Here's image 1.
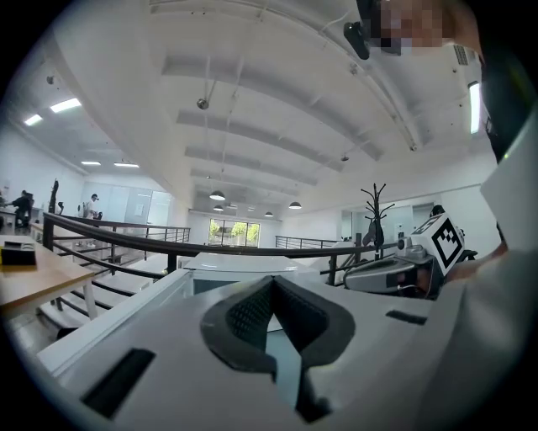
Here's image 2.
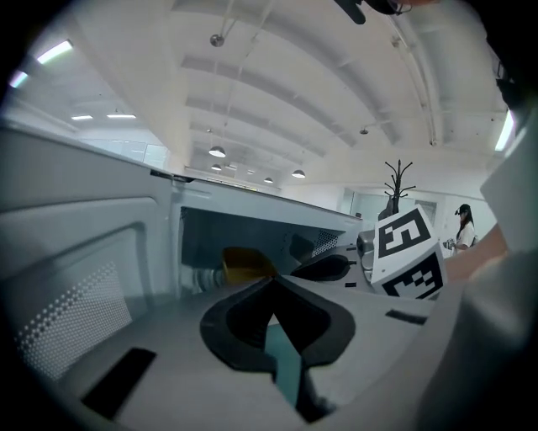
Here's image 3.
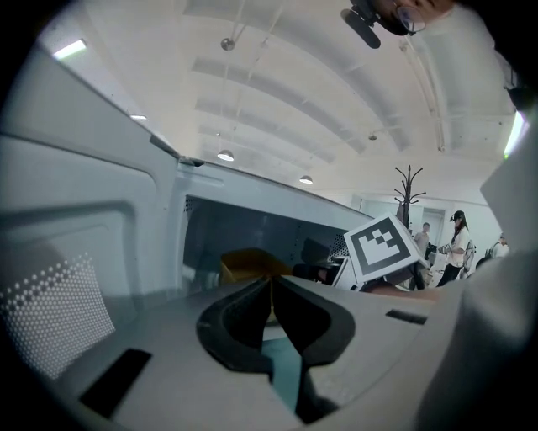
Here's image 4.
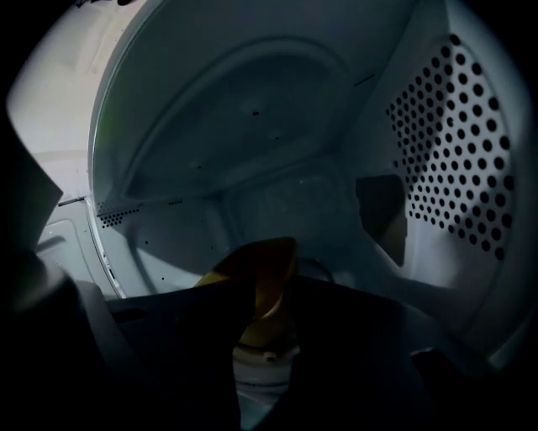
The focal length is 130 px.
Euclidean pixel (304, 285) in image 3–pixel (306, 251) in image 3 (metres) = 0.29
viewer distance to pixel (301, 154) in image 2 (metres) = 5.06
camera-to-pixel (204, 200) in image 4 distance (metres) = 0.28
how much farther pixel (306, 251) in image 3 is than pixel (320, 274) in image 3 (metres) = 0.19
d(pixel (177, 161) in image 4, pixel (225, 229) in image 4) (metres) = 0.22
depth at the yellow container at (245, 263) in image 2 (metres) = 0.34
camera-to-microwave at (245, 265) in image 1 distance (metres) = 0.44
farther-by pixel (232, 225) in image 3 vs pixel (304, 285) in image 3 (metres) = 0.29
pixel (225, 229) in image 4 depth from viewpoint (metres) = 0.32
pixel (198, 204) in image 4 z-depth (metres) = 0.27
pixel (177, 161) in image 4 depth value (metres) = 0.13
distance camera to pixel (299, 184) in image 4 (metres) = 0.25
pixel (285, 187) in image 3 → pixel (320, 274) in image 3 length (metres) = 0.13
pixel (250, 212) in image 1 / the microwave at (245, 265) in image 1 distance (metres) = 5.87
